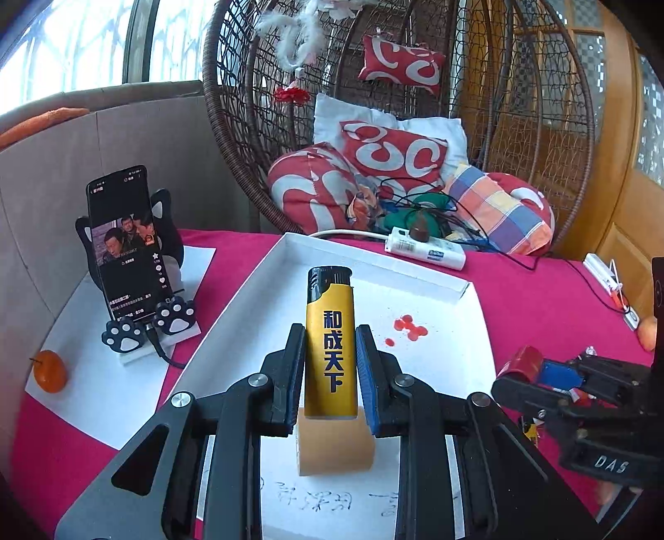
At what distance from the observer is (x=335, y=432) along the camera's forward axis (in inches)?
5.35

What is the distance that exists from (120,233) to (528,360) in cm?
34.6

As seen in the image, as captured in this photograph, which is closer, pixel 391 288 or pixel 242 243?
pixel 391 288

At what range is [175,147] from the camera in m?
0.459

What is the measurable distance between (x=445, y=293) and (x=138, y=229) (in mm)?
360

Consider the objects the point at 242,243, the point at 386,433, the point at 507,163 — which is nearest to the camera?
the point at 386,433

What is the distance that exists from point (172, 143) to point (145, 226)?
38.8 centimetres

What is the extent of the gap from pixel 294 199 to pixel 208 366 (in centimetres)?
29.6

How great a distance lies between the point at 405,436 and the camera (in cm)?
6.1

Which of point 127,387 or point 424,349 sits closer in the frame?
point 127,387

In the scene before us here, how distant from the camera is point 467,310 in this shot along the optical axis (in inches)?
11.07

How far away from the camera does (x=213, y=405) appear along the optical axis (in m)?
0.070

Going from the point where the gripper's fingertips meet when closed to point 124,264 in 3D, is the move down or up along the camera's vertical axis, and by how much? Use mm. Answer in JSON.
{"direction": "up", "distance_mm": 42}

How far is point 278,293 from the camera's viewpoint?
0.946ft

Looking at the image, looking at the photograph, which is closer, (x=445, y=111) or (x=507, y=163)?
(x=507, y=163)

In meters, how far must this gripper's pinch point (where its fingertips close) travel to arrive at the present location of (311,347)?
0.020

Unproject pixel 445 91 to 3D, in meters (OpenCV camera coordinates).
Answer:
(0.464, -0.715, 0.750)

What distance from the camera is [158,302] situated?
0.200 m

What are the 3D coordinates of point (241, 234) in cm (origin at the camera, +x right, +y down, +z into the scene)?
(-13.6, -5.9, 38.1)

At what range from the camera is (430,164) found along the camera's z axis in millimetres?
743

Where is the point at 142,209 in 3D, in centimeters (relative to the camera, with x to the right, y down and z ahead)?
(-18.4, -6.2, 19.8)

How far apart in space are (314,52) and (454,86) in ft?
2.321

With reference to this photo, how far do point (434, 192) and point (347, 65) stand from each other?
565 mm

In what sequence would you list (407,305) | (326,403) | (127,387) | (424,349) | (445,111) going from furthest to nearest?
(445,111), (407,305), (424,349), (127,387), (326,403)

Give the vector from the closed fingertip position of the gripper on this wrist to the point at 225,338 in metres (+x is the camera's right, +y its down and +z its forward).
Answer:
(-0.093, 0.026, 0.083)

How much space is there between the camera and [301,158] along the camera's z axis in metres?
0.434

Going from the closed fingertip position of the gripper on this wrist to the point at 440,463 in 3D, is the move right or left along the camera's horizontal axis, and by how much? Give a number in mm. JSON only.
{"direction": "right", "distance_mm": 27}
